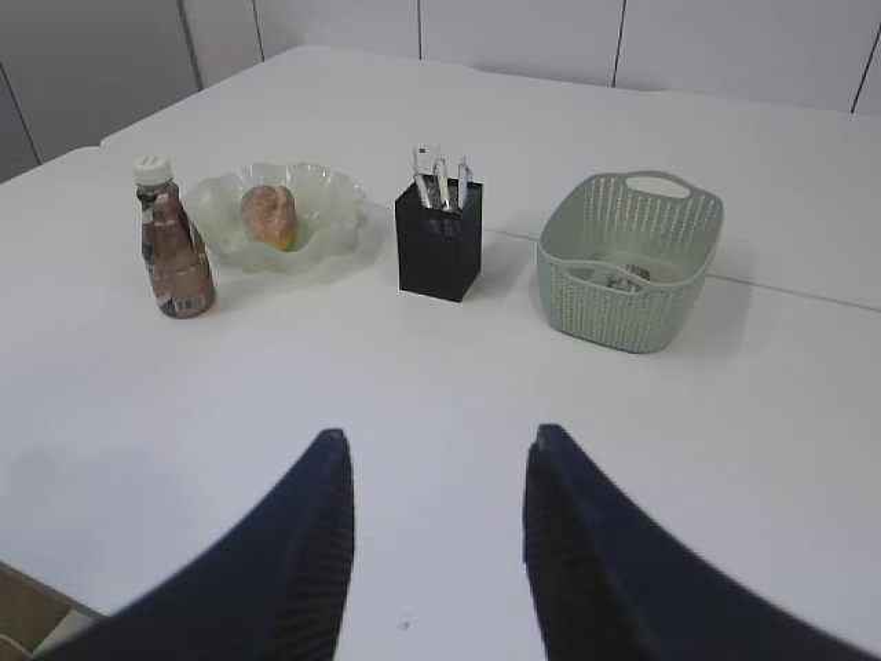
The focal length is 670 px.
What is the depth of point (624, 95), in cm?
121.2
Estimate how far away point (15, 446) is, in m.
0.563
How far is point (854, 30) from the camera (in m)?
1.057
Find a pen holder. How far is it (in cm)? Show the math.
Pixel: (438, 241)
Endpoints: (398, 241), (481, 241)
Size in the image = 481 - 398 = 83 px
Real size ≈ 9.0 cm
Distance from the camera = focal length × real size / size in the image = 670 × 9.0 / 83 = 72.7 cm
